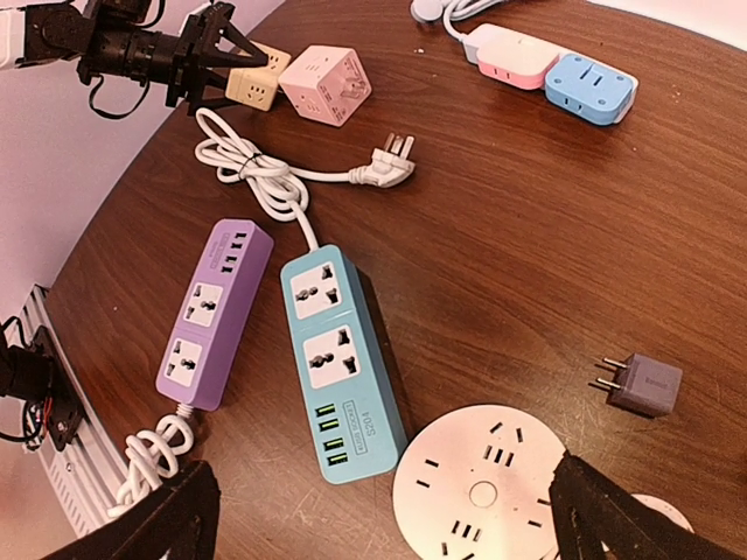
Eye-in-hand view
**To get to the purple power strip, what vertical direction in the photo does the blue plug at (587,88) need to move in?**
down

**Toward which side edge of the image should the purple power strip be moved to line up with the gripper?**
right

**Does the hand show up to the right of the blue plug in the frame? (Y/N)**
N

